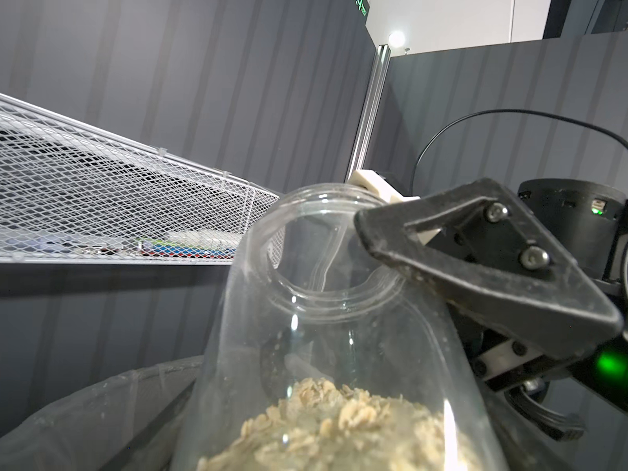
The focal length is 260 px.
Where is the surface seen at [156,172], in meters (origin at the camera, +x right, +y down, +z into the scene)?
(-0.205, -0.078, 0.364)

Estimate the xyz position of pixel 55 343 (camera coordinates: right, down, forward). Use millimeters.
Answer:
(-326, 128, 362)

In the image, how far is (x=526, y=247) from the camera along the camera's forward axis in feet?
0.277

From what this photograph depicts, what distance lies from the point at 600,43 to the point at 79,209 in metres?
0.920

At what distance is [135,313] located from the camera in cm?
42.7

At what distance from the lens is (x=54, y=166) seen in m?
0.290

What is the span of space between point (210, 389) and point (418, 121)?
2.517 feet

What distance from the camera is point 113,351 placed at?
1.371ft

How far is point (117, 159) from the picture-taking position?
0.333 meters

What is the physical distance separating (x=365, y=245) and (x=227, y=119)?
44.6 cm

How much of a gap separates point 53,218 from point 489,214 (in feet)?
1.277

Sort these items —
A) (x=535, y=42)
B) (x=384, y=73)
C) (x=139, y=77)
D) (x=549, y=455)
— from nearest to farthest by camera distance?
(x=549, y=455)
(x=139, y=77)
(x=535, y=42)
(x=384, y=73)

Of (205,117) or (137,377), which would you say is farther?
(205,117)

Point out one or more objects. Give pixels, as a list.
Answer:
- open jar [324,327]

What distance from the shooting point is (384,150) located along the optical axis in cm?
74.4

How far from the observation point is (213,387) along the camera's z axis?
0.241ft

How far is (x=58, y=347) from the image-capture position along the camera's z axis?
36.6 cm

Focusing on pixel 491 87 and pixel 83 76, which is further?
pixel 491 87
